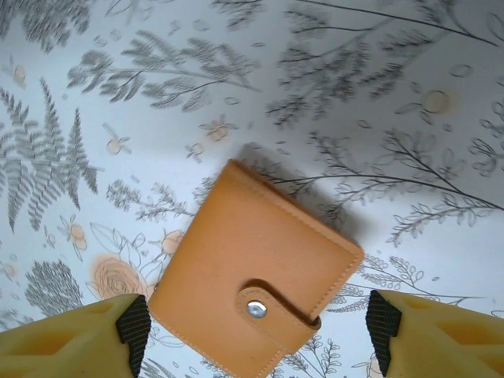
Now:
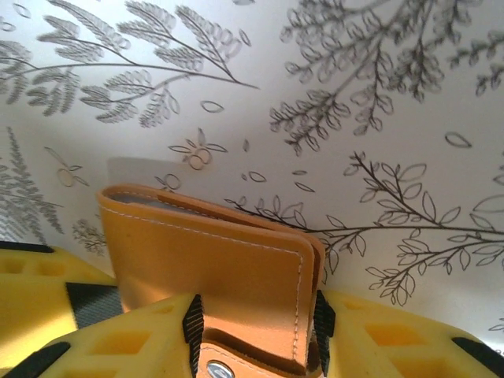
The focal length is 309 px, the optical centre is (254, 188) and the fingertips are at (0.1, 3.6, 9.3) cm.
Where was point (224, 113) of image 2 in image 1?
[239, 105]
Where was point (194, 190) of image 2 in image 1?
[212, 154]
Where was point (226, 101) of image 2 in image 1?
[240, 98]
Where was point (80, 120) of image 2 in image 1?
[138, 105]
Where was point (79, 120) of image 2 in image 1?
[138, 105]
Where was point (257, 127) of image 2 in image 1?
[258, 114]
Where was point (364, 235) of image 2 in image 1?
[316, 182]
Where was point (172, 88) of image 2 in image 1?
[208, 89]
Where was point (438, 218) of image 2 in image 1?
[356, 169]
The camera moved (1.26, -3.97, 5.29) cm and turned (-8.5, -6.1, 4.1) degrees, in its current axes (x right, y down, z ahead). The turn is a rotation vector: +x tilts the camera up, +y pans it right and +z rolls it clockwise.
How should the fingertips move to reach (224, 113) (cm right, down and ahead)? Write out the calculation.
Match in image 1: (239, 105)
Lens distortion: small
With the camera's turn undone = (239, 105) rotated by (8.5, 6.1, -4.1) degrees = (264, 54)
Shift in y = 54 - 113 = -59 px
Pixels from centre = 54 - 188 = -134 px
Depth = (focal length * move down - pixels from centre * move ahead) / shift = (309 * (-3.97) - (-134) * 5.29) / (-59) = (-1226.73 - (-708.86)) / (-59) = -517.87 / (-59) = 8.8 cm
Right of the camera = (x - centre x) * depth / focal length = (224 - 254) * 8.8 / 309 = -0.9 cm
Down from the camera = (y - centre y) * depth / focal length = (113 - 188) * 8.8 / 309 = -2.1 cm
From the fingertips = (right, down, depth) - fingertips = (-0.9, -2.1, 8.8) - (0.1, 3.6, 9.3) = (-1.0, -5.7, -0.5) cm
If I closed now, would that point be between the fingertips? no
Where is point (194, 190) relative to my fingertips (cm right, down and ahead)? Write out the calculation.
Match in image 1: (212, 154)
Lens distortion: small
With the camera's turn undone = (212, 154) rotated by (8.5, 6.1, -4.1) degrees = (240, 109)
Shift in y = 109 - 190 = -81 px
Pixels from centre = 109 - 188 = -79 px
Depth = (focal length * move down - pixels from centre * move ahead) / shift = (309 * (-3.97) - (-79) * 5.29) / (-81) = (-1226.73 - (-417.91)) / (-81) = -808.82 / (-81) = 10.0 cm
Right of the camera = (x - centre x) * depth / focal length = (194 - 254) * 10.0 / 309 = -1.9 cm
Down from the camera = (y - centre y) * depth / focal length = (190 - 188) * 10.0 / 309 = 0.1 cm
From the fingertips = (right, down, depth) - fingertips = (-1.9, 0.1, 10.0) - (0.1, 3.6, 9.3) = (-2.0, -3.5, 0.7) cm
If I closed now, would that point be between the fingertips? no
